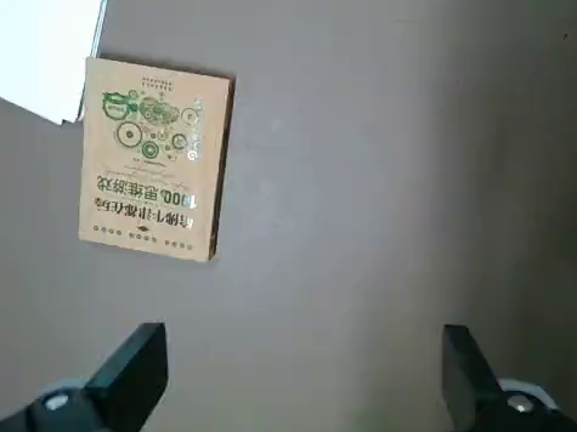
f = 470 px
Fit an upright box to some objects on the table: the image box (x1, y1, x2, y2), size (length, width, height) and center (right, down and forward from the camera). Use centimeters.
1. tan book: [79, 58, 232, 261]; [22.8, 17.6, 2.1]; [-16.5, -6.6, 59.1] cm

